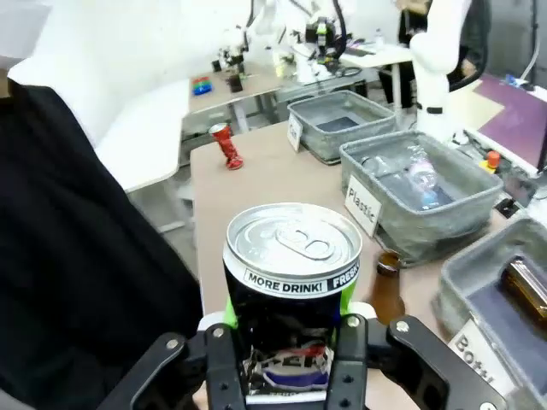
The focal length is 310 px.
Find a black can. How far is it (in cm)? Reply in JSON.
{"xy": [291, 283], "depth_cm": 10.6}
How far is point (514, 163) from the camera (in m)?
0.786
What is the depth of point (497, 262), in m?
0.413
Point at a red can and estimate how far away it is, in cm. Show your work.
Location: (228, 145)
Edges: (216, 123), (239, 169)
Size in pixels = sqrt((239 - 216)^2 + (169 - 123)^2) = 51 px
True size: about 13.8 cm
Distance = focal length * true size / size in pixels = 310 * 13.8 / 51 = 83.9 cm
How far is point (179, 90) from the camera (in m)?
2.306
